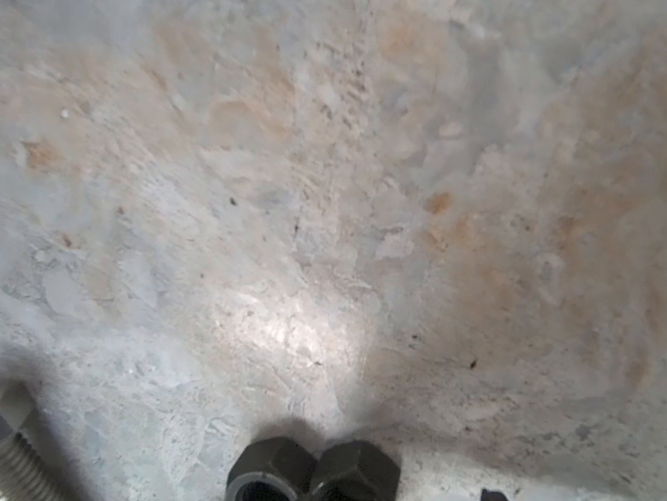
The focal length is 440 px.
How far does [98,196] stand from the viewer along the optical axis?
113 millimetres

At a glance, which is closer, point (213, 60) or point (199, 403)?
point (213, 60)

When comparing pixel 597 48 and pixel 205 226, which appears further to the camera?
pixel 205 226

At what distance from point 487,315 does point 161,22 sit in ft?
0.292

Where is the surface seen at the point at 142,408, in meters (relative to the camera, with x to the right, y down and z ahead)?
(-0.050, 0.041, 0.127)

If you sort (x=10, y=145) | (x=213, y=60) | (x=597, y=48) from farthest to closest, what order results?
(x=10, y=145)
(x=213, y=60)
(x=597, y=48)

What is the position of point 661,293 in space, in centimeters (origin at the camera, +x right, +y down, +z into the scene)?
(6.7, 0.8, 7.9)

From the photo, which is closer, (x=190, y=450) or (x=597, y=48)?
(x=597, y=48)

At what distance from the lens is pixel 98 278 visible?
0.119 meters

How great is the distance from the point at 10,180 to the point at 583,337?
0.138 metres

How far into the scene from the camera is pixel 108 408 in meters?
0.130

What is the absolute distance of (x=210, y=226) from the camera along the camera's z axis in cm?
10.6

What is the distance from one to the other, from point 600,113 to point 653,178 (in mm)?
16

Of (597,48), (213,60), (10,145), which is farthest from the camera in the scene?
(10,145)

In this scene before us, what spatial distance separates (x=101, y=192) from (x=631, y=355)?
12.5 centimetres

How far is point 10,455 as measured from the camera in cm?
12.9

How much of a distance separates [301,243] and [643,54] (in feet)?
0.248

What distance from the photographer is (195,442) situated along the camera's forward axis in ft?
0.410

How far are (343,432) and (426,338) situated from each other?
0.033m

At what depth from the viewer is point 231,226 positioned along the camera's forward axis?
0.105 meters

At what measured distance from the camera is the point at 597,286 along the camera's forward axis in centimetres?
8.3

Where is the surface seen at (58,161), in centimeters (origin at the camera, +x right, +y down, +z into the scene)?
(-6.2, -1.9, 11.4)

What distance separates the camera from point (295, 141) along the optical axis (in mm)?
95
